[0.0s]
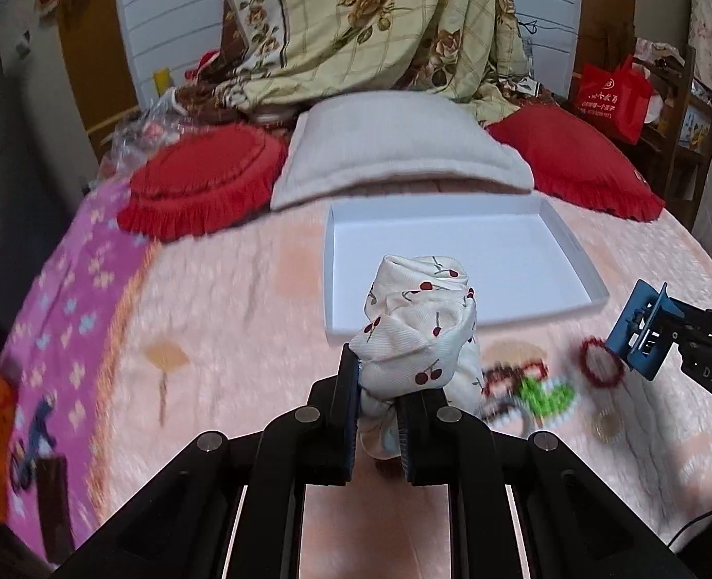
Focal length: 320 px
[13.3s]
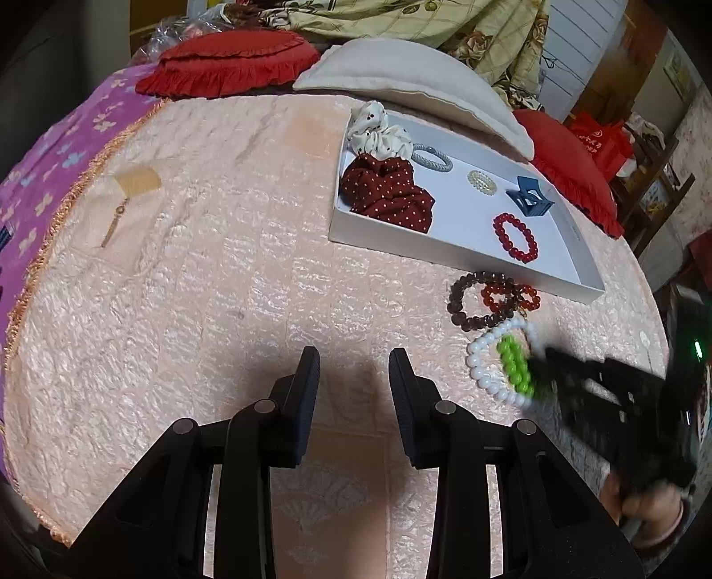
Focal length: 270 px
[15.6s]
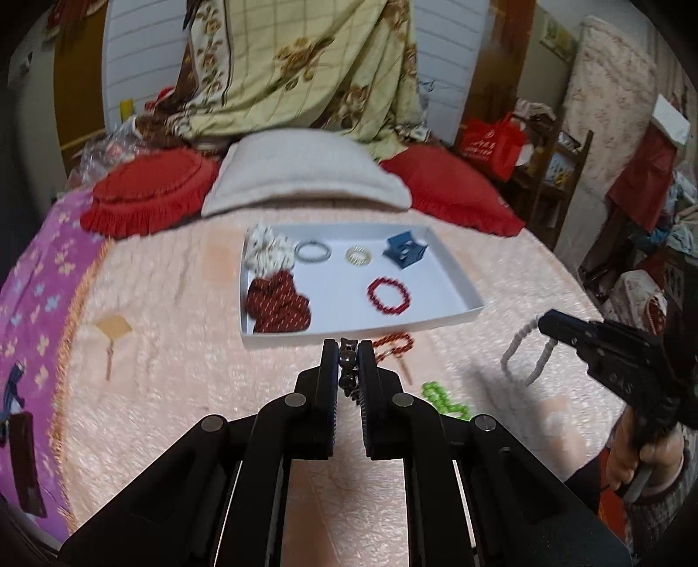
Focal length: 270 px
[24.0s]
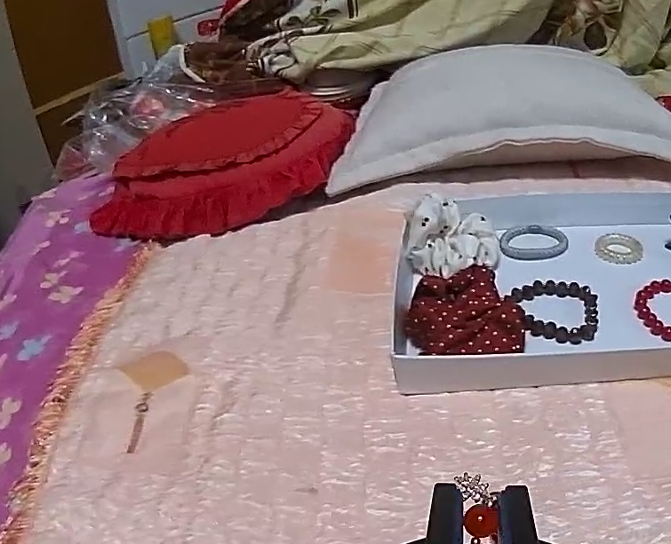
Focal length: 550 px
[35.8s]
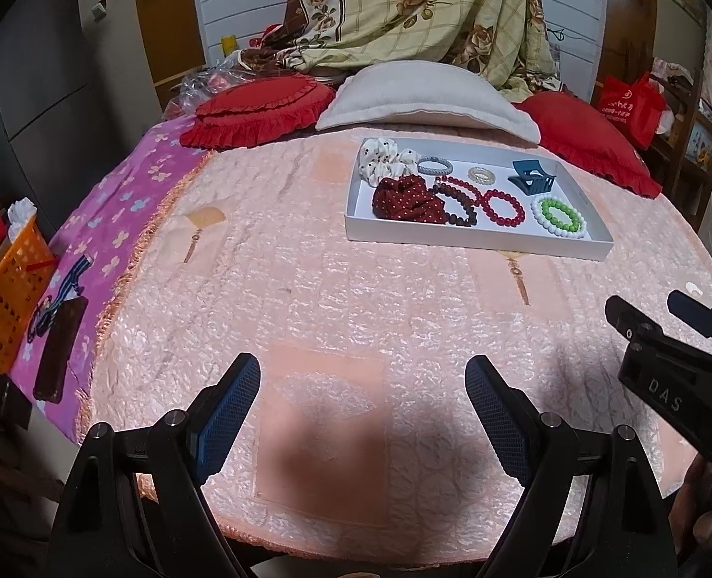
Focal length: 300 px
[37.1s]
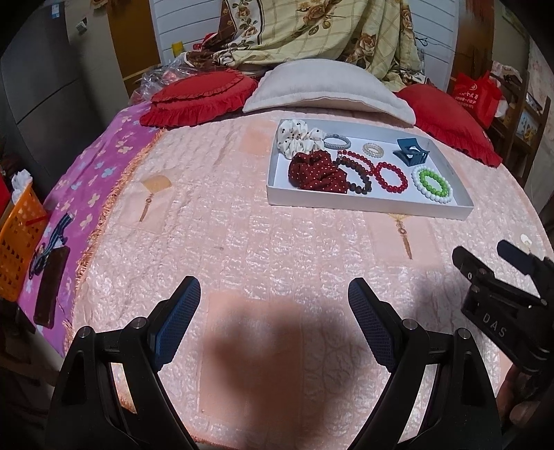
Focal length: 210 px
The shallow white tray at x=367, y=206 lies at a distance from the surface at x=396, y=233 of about 5.5 cm.
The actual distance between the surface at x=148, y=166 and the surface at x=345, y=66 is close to 54.9 cm.
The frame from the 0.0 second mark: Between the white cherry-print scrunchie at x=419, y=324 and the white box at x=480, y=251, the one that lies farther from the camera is the white box.
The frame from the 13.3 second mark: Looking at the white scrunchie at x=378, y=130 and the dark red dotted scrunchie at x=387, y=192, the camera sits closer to the dark red dotted scrunchie.
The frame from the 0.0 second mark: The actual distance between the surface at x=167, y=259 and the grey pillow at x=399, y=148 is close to 39.6 cm.
